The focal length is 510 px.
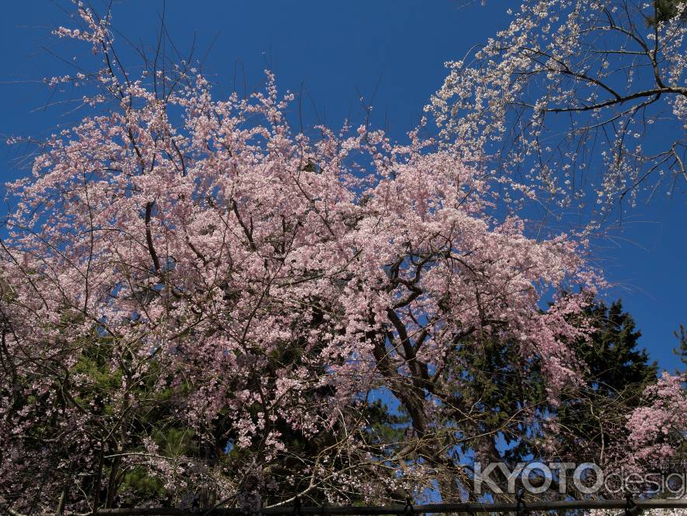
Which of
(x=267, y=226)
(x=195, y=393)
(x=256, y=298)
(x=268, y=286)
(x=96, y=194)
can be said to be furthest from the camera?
(x=267, y=226)

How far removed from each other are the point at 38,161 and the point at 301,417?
4.46 meters

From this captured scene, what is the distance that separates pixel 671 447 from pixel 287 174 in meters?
7.84

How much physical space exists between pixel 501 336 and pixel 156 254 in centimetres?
515

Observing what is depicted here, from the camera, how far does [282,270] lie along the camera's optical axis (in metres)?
5.77

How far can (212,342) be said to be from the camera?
534cm

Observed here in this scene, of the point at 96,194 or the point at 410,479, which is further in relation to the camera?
the point at 96,194

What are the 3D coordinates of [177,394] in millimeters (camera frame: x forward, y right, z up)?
(4820, -1587, -1298)

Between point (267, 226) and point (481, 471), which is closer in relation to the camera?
point (481, 471)

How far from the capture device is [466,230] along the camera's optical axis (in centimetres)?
673

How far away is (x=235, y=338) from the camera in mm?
3138

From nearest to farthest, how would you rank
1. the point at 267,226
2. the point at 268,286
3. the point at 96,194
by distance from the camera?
the point at 268,286, the point at 96,194, the point at 267,226

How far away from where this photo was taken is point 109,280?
5.91 m

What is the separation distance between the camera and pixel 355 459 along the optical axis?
4.57 meters

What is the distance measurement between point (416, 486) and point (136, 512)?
72.9 inches

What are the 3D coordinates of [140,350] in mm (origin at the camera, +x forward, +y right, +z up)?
(4089, -1647, -745)

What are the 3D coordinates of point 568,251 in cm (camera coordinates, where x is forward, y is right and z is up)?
(823, 364, 10)

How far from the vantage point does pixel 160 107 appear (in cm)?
600

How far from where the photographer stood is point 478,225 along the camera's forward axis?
6612 millimetres

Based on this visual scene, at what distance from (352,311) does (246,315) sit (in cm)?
161

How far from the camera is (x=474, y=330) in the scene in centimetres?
726

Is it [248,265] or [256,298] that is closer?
[256,298]

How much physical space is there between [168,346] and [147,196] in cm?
272
